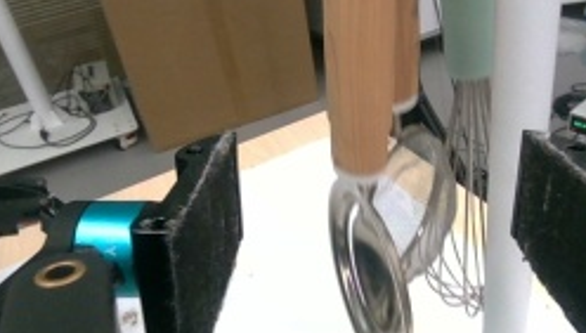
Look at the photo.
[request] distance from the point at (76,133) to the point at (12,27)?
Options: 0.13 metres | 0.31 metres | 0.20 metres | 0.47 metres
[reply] 0.47 metres
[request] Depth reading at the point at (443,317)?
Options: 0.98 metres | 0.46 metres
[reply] 0.46 metres
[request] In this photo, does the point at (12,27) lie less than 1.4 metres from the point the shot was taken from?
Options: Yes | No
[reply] No
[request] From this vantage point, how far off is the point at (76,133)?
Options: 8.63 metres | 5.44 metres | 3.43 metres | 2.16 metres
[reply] 2.16 metres
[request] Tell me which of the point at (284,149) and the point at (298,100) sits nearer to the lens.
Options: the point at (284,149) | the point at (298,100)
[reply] the point at (284,149)
